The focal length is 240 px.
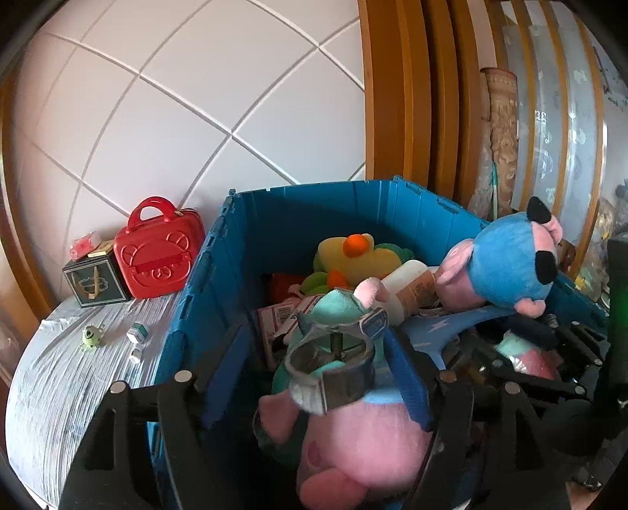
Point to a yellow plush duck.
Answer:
[353, 255]

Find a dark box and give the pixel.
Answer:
[94,283]

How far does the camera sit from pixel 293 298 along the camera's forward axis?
51.3 centimetres

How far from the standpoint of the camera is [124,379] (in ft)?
1.30

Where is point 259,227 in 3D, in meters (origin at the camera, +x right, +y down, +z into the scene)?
(-0.126, -0.088, 0.554)

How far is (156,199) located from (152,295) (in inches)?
11.88

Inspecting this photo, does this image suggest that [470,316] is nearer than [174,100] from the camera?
Yes

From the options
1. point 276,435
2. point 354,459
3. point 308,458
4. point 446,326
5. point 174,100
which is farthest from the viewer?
point 174,100

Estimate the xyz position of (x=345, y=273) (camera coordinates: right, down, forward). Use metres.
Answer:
(0.057, 0.014, 0.408)

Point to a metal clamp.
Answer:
(334, 365)

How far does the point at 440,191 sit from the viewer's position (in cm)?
77.9

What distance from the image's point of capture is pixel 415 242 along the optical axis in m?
0.49

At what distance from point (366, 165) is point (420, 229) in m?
0.39

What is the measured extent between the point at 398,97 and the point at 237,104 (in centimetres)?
51.3

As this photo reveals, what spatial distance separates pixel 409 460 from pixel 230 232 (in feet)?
1.17

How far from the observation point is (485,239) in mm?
195

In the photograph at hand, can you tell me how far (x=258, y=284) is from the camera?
511 millimetres

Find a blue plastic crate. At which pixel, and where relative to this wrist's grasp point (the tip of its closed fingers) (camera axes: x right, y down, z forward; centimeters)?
(283,220), offset (-6.9, -14.0, 42.7)

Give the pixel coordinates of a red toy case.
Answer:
[157,255]

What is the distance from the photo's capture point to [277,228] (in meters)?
0.56

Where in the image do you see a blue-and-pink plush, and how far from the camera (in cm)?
(506, 263), 16.6 cm

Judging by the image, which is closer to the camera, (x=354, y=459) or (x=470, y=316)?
(x=354, y=459)

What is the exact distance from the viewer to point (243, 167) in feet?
2.34
